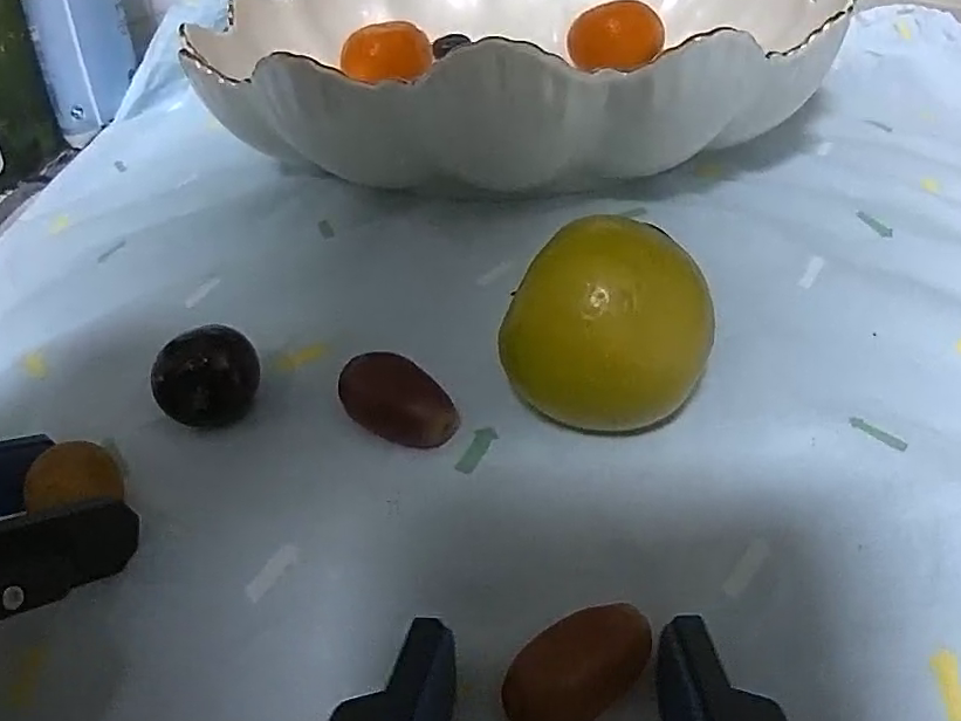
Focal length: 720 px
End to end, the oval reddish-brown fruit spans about 1.2 inches.
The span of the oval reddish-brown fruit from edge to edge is 0.7 inches.
